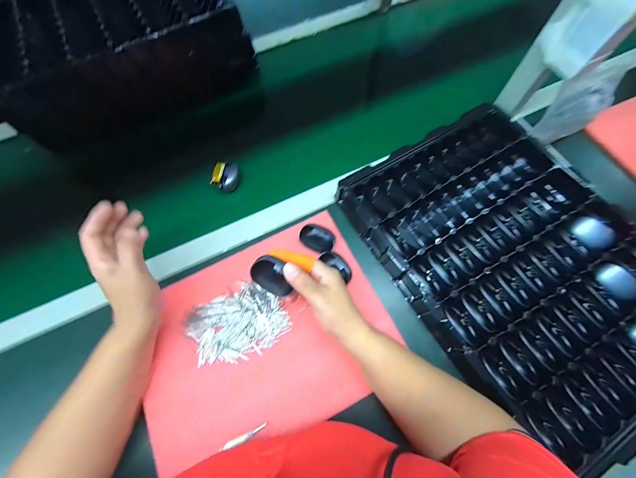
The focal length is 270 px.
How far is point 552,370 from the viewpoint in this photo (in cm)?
33.4

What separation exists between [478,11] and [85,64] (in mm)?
1020

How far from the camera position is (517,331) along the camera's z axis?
353 mm

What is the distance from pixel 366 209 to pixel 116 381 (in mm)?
400

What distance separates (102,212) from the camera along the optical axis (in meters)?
0.322

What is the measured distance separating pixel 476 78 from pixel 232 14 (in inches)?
20.53

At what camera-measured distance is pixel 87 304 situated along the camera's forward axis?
0.420 metres

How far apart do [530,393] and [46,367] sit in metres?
0.661

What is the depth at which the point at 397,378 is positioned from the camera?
29.8 cm

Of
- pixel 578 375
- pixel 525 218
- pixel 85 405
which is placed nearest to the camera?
pixel 85 405

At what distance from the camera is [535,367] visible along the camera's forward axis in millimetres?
344

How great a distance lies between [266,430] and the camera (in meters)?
0.336

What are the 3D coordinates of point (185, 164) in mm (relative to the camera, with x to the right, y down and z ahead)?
(-378, -213, 770)

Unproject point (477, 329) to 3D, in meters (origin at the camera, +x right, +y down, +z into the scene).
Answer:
(0.215, 0.122, 0.364)

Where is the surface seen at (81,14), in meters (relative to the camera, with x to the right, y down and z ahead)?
(-0.468, -0.445, 0.533)

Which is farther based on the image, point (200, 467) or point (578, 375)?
point (578, 375)

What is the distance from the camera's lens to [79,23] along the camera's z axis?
1.716ft

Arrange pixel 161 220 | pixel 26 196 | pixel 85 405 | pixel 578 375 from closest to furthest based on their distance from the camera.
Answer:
1. pixel 85 405
2. pixel 578 375
3. pixel 161 220
4. pixel 26 196

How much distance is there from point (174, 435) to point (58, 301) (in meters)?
0.284

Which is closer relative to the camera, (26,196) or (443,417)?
(443,417)

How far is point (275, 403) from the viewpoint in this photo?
0.350 meters

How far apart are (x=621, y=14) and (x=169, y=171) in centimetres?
90.2
